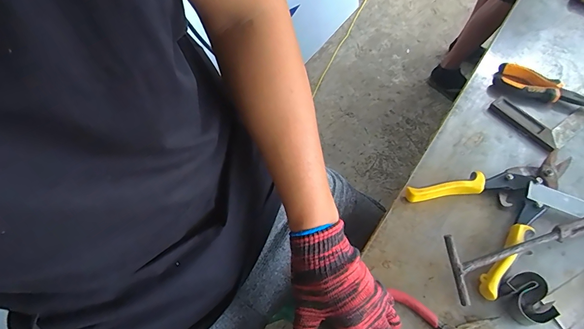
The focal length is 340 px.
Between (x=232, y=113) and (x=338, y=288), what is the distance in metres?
0.227

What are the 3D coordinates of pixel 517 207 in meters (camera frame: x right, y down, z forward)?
(0.300, 0.057, 0.448)

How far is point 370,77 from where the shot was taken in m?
1.625

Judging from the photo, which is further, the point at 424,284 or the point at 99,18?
the point at 424,284

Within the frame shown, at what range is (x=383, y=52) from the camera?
168.7 cm

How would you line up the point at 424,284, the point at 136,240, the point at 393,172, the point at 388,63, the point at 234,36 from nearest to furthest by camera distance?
the point at 136,240 → the point at 234,36 → the point at 424,284 → the point at 393,172 → the point at 388,63

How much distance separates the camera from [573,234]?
40.4 centimetres

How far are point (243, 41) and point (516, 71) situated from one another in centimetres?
47.4

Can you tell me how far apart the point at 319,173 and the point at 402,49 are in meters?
1.558

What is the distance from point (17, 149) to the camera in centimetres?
18.5

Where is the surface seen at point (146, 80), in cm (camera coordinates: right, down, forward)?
(-9.1, -5.3, 22.1)

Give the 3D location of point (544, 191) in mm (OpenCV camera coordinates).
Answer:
(331, 35, 441)

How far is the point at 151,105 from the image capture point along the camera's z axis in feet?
0.765

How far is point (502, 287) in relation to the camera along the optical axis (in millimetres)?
390

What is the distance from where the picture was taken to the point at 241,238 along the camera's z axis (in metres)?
0.397

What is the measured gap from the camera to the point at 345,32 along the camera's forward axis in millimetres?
1781

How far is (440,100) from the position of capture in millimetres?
1544

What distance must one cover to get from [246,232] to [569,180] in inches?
18.18

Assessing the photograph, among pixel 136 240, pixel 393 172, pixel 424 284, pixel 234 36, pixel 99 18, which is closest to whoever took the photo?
pixel 99 18

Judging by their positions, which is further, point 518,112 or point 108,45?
point 518,112

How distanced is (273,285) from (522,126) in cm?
44.2

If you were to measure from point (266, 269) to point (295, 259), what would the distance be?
0.300 feet

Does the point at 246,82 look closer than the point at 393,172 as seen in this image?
Yes
